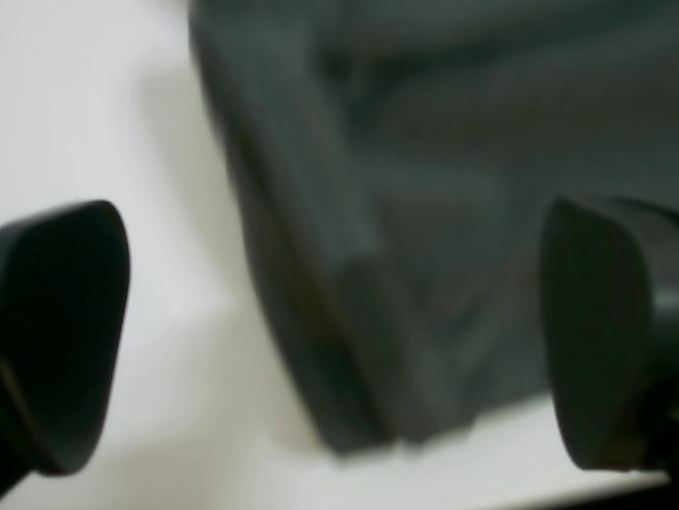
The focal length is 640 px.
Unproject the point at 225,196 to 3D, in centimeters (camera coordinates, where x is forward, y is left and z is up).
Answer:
(19.3, 3.4, 1.7)

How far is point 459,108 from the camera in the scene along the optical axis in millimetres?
166

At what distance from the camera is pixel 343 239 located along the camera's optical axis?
6.63 inches

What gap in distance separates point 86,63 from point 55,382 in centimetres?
14.5

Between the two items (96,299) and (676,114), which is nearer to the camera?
(96,299)

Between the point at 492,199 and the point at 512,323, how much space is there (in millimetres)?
34

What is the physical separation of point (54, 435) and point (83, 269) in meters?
0.023

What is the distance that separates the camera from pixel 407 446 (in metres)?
0.174

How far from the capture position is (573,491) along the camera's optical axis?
0.582 ft

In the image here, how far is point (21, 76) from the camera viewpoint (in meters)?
0.205

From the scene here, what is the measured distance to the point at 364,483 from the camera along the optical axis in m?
0.195

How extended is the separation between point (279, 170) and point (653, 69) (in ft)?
0.312

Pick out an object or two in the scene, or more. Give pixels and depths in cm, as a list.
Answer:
- T-shirt (584,61): 15.5 cm

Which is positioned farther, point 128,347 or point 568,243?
point 128,347

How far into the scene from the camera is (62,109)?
20.3 centimetres

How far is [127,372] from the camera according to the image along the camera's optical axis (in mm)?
214

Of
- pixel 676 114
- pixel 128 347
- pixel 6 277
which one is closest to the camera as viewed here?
pixel 6 277

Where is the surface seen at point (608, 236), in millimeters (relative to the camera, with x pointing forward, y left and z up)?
(76, -32, 2)
